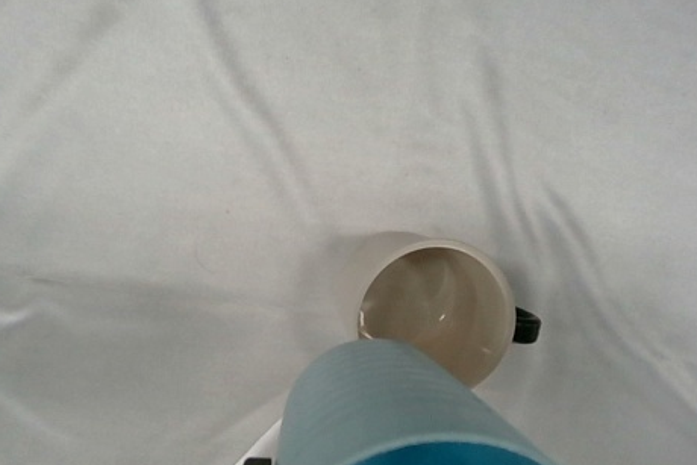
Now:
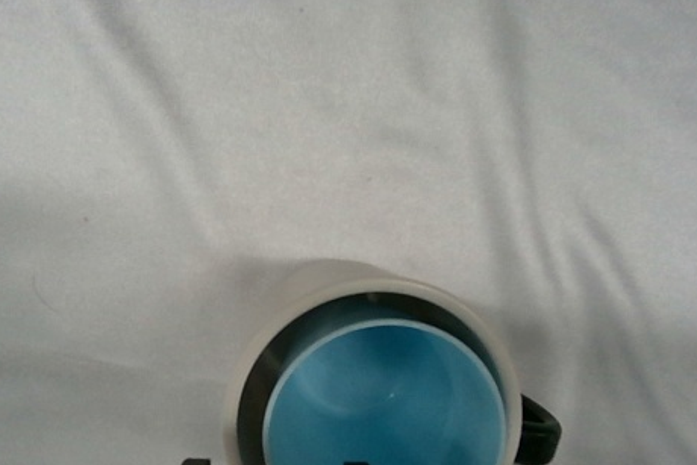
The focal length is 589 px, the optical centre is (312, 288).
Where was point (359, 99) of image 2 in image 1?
[398, 123]
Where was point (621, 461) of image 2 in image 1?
[580, 352]
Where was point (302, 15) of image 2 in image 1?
[359, 73]
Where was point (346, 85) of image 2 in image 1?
[389, 115]
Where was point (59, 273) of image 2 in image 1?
[212, 247]
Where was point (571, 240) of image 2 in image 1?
[539, 206]
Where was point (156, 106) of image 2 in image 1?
[270, 136]
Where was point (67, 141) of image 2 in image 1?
[215, 162]
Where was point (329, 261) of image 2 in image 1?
[383, 229]
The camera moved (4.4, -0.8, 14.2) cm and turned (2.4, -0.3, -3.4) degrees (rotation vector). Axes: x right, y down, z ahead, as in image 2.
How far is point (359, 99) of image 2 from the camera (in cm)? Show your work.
Match in image 1: (398, 123)
Lens distortion: small
Corrected for the turn = (398, 123) rotated by (-2.4, 0.3, 3.4) degrees = (409, 155)
Shift in y = 155 − 99 = 56 px
Pixels from centre = 155 − 288 = -133 px
Depth = (focal length × move down − pixels from centre × move ahead) / shift = (589 × (-0.8) − (-133) × 14.2) / 56 = (-471.2 − (-1888.6)) / 56 = 1417.4 / 56 = 25.3 cm
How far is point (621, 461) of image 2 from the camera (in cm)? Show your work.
Match in image 1: (580, 352)
Lens distortion: small
Corrected for the turn = (580, 352) rotated by (-2.4, 0.3, 3.4) degrees = (580, 393)
Shift in y = 393 − 461 = -68 px
Pixels from centre = 393 − 288 = 105 px
Depth = (focal length × move down − pixels from centre × move ahead) / shift = (589 × (-0.8) − 105 × 14.2) / (-68) = (-471.2 − 1491) / (-68) = -1962.2 / (-68) = 28.9 cm
